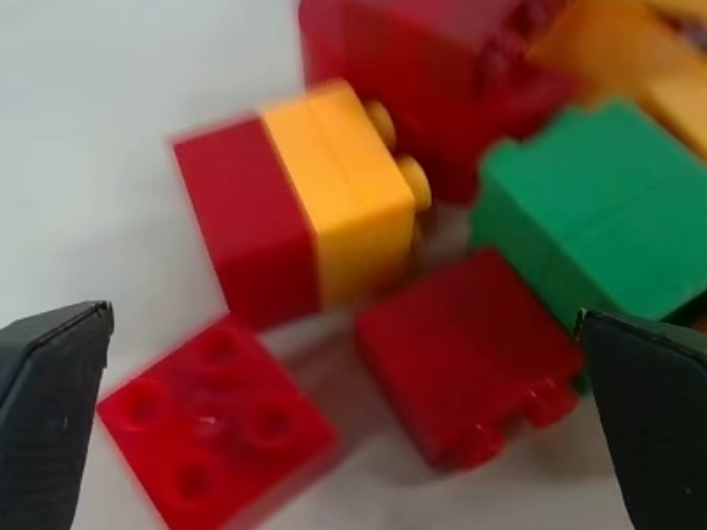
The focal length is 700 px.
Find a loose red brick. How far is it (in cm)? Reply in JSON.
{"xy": [220, 432], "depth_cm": 12.1}
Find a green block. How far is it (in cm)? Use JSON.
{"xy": [623, 214], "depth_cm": 11.9}
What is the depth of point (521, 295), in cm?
13.0
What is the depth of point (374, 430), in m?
0.14
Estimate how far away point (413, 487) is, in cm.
13.4
